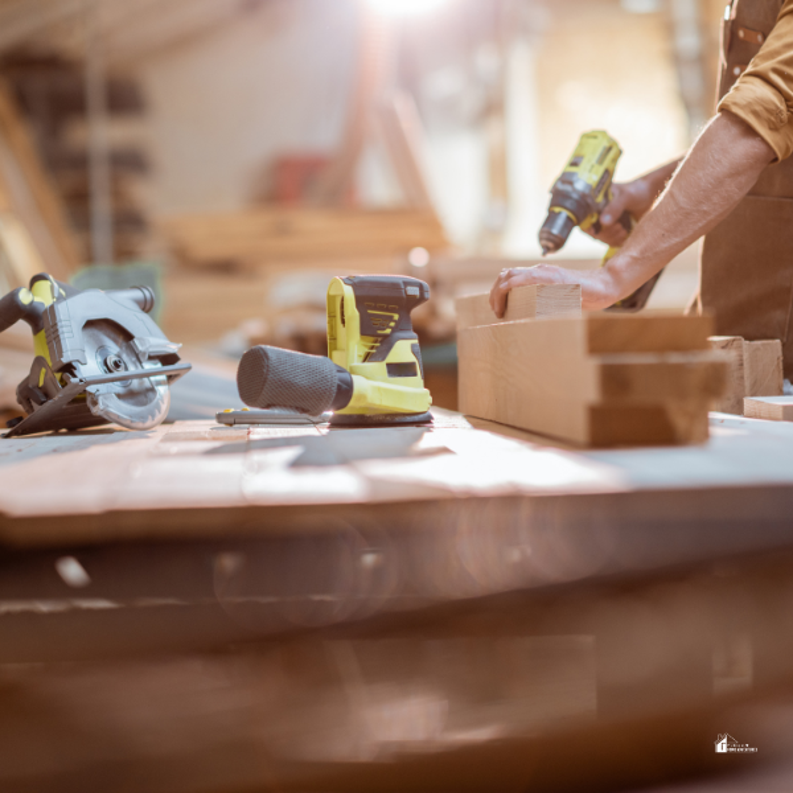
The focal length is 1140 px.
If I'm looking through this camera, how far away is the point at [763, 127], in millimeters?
1373 mm
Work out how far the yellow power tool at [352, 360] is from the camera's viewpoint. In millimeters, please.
1464 mm
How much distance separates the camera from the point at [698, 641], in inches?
42.0 in
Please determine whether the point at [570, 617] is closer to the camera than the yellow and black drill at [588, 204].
yes
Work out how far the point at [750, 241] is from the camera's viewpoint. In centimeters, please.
175.9 cm
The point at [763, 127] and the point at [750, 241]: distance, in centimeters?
40.9 cm
